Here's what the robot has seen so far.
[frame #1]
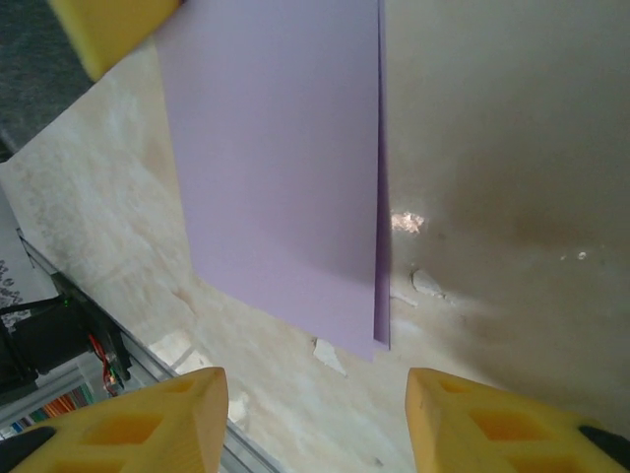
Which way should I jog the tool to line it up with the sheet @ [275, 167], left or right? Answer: Left
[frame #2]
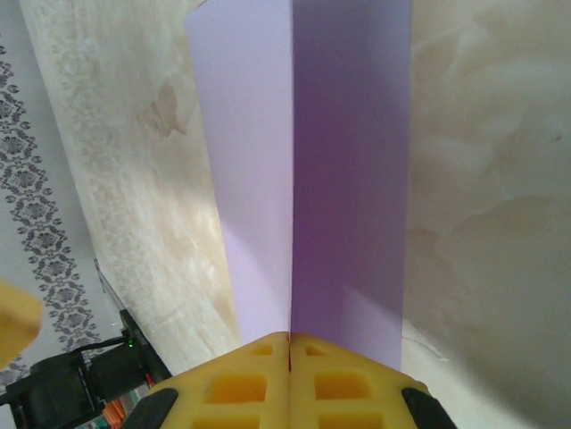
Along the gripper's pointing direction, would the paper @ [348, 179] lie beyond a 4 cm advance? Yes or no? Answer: No
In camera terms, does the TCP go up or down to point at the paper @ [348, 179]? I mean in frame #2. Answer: Up
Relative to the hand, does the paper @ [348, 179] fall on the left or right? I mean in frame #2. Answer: Right
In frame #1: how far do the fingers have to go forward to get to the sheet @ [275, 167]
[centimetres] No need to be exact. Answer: 5 cm
